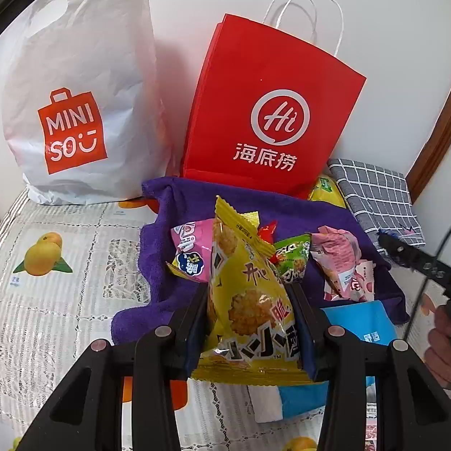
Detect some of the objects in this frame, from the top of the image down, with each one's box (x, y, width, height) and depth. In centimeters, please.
red paper bag: [182, 14, 183, 184]; 25.4 cm
gray checkered cloth: [328, 159, 97, 96]; 46.4 cm
purple towel: [111, 177, 298, 167]; 29.1 cm
pink snack bag: [169, 219, 45, 63]; 20.1 cm
red snack packet: [257, 220, 21, 45]; 24.7 cm
pink snack bag: [310, 226, 51, 73]; 24.1 cm
green snack bag: [273, 234, 38, 50]; 23.4 cm
pink snack bag: [354, 259, 21, 42]; 28.0 cm
blue plastic package: [249, 301, 148, 121]; 18.1 cm

